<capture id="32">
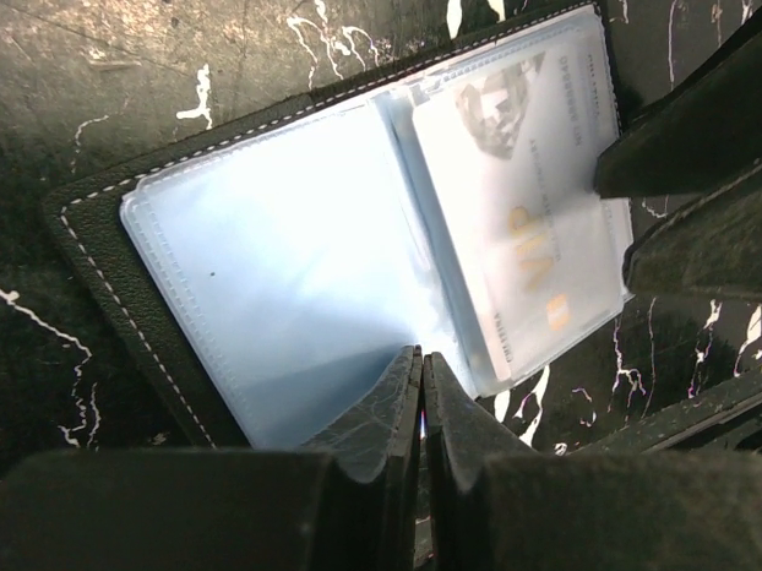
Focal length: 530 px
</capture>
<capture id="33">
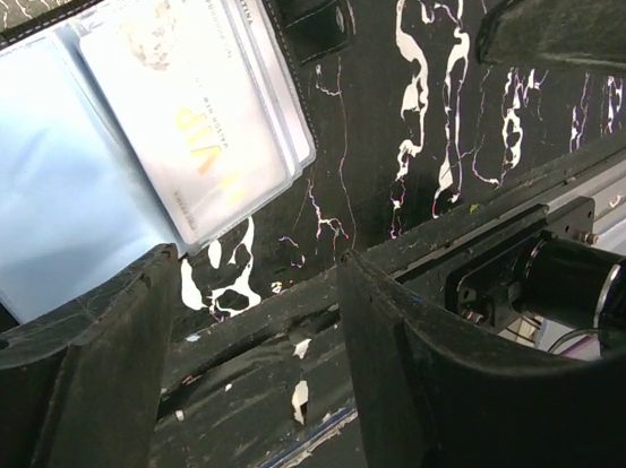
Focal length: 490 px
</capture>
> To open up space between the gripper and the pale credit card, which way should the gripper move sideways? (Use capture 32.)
left
